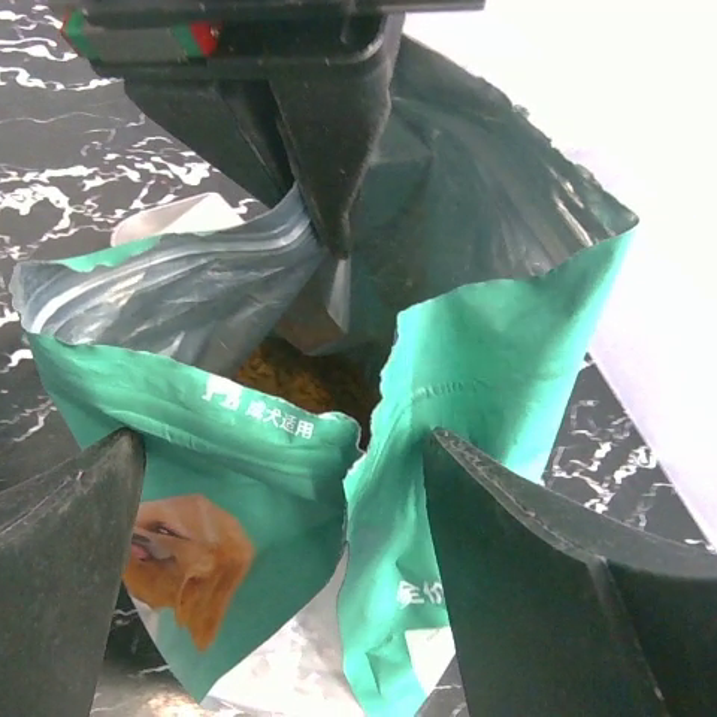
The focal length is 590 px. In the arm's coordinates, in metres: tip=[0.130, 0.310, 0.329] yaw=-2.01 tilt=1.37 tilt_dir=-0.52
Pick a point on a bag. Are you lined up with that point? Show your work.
Bag: pixel (284, 581)
Where the gripper would land if lowered straight down: (281, 442)
Error right in the image ≈ 0.008 m
Error up in the image ≈ -0.032 m
Image right, in the arm's axes = (cos(yaw), sin(yaw)) = (cos(-2.01), sin(-2.01)) = (-0.425, -0.905)
Image up, in the arm's axes = (-sin(yaw), cos(yaw)) = (0.905, -0.425)
Move = error right · image right + error up · image up = 0.008 · (-0.425, -0.905) + (-0.032) · (0.905, -0.425) = (-0.032, 0.006) m
Goal = tip + move = (0.130, 0.310) + (-0.032, 0.006) = (0.098, 0.316) m
Distance to move = √((-0.032)² + 0.006²) = 0.033 m
Lined up (within 0.02 m)? 0.033 ≥ 0.02, so no
